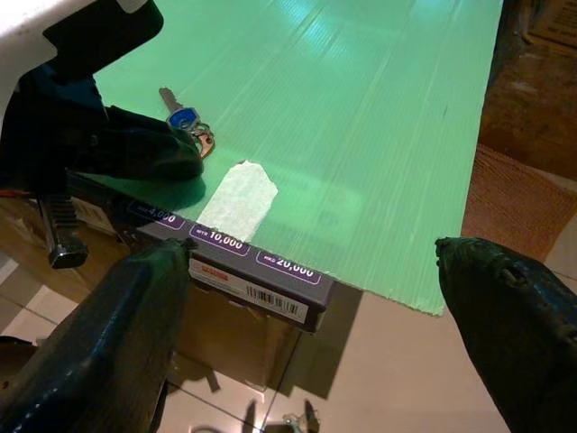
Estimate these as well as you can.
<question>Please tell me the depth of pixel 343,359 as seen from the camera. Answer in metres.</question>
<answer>roughly 0.747 m</answer>
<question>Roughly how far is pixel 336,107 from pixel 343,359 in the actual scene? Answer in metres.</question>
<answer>roughly 0.610 m</answer>
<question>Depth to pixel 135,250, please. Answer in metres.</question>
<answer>roughly 0.231 m</answer>
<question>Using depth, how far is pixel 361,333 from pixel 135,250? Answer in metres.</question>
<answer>roughly 0.635 m</answer>
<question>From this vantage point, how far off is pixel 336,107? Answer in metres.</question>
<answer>roughly 0.273 m</answer>
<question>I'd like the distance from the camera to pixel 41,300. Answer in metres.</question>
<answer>roughly 0.765 m</answer>
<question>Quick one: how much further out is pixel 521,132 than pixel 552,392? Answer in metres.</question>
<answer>roughly 0.847 m</answer>
